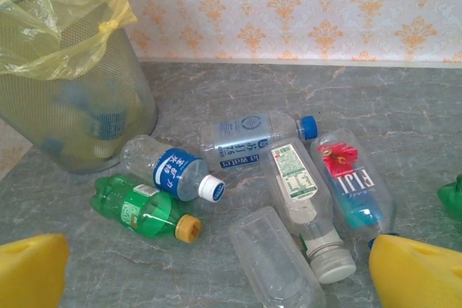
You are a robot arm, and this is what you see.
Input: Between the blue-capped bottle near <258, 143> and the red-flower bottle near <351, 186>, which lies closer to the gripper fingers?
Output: red-flower bottle
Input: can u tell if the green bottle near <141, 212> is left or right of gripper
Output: left
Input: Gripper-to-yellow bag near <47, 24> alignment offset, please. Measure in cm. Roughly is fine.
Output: left 18, up 4
